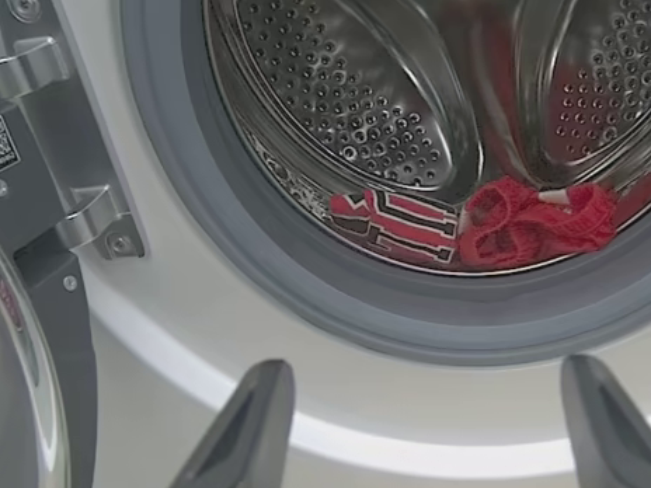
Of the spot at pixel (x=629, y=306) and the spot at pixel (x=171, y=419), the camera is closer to the spot at pixel (x=629, y=306).
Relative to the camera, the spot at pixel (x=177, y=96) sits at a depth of 36 cm.
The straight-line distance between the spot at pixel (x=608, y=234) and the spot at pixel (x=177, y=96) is 24 cm.
